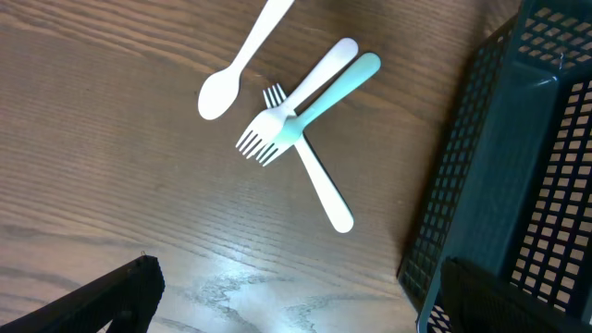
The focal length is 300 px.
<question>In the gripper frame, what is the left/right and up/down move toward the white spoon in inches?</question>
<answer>left 3.1 inches and up 0.3 inches</answer>
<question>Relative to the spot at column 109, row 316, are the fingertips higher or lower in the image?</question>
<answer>higher</answer>
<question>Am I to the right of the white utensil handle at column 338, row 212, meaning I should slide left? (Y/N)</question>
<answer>N</answer>
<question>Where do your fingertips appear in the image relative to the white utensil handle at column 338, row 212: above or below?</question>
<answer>below</answer>
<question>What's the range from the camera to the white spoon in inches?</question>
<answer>about 11.6 inches</answer>
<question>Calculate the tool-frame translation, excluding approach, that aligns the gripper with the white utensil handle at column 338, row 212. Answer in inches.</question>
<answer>right 1.6 inches and down 4.1 inches</answer>
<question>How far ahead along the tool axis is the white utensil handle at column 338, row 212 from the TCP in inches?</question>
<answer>about 7.2 inches</answer>
